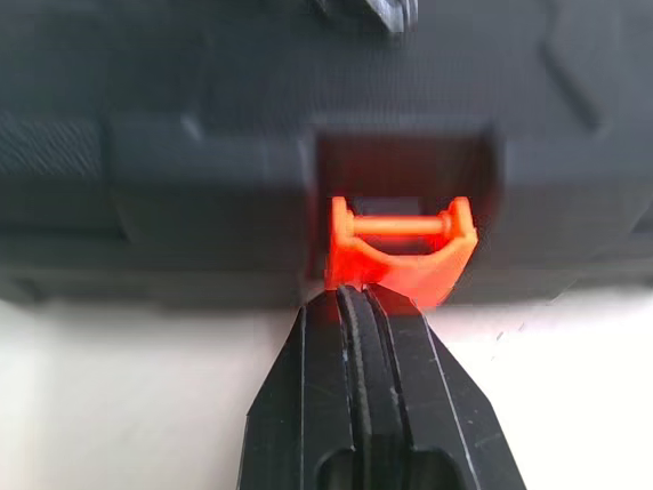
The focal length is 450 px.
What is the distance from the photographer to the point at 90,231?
82 mm

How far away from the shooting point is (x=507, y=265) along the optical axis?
9.3 centimetres

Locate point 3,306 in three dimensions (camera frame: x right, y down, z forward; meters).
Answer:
(-0.081, 0.015, 0.112)

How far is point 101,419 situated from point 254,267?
0.056m

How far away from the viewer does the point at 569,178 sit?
0.079 meters

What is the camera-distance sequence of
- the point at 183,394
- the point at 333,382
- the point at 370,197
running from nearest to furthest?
the point at 333,382 < the point at 370,197 < the point at 183,394

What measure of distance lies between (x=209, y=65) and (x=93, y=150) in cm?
2.7

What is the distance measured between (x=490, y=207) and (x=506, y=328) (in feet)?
0.158

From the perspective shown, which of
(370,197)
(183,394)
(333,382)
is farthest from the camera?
(183,394)

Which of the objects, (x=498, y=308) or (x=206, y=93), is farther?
(x=498, y=308)

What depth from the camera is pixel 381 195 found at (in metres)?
0.083

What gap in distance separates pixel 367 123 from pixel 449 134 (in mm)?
15

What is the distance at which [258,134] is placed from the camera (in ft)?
0.251

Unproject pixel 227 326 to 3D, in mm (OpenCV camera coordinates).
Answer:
(-24, 20, 111)

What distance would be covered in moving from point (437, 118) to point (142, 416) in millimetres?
93

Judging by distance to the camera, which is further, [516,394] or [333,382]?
[516,394]

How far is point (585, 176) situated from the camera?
0.260 ft

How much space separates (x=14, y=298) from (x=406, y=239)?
97 mm

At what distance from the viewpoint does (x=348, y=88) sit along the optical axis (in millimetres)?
83

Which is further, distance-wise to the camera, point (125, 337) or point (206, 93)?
point (125, 337)

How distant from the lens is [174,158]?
72 millimetres

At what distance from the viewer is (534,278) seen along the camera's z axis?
99 millimetres

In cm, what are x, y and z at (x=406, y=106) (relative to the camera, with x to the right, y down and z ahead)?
(1.5, -2.5, 8.2)
